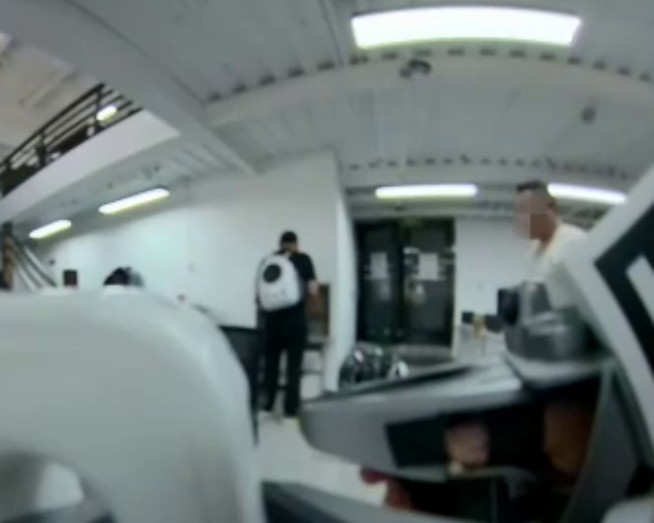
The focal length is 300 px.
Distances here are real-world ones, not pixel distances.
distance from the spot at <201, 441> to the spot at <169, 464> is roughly 0.9 cm
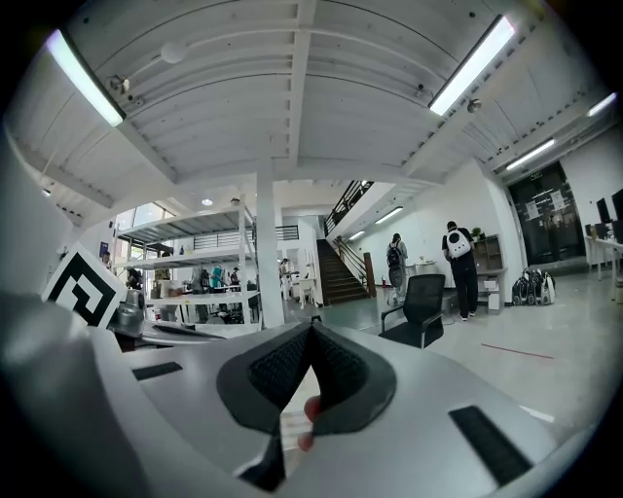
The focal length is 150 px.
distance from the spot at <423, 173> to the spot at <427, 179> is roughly 14.2 cm
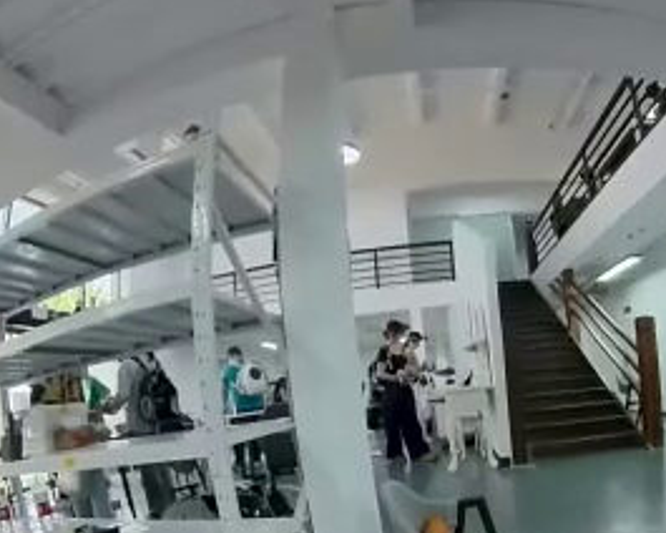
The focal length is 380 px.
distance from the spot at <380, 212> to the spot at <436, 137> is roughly 173.0 cm
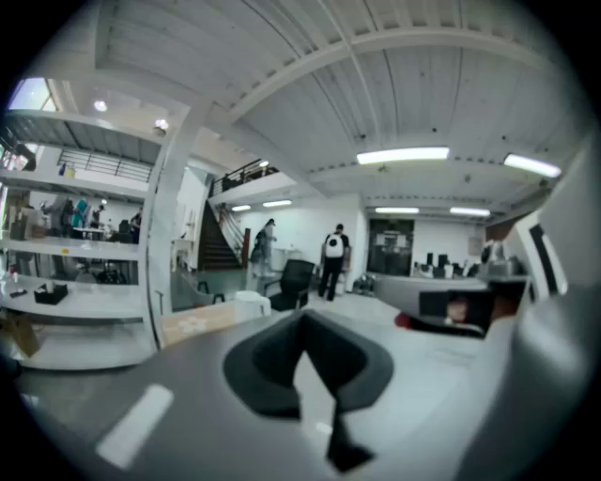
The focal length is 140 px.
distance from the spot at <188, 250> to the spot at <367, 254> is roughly 617.1 cm
